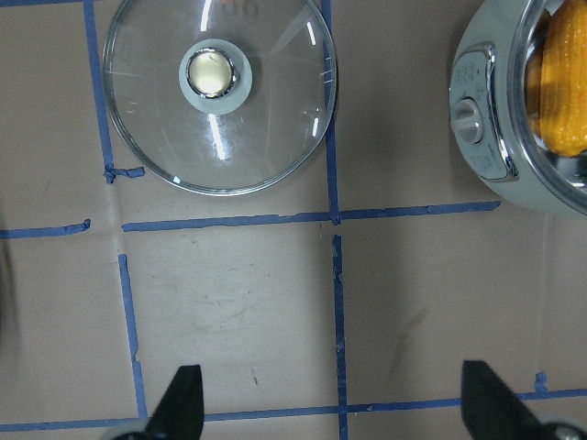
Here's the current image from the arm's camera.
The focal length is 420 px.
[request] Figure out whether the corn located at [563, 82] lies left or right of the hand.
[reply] Right!
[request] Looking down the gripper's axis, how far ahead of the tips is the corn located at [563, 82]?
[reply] Roughly 0.220 m ahead of the tips.
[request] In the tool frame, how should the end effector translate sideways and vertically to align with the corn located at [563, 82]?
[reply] The gripper should go 0.218 m to the right and 0.155 m up.
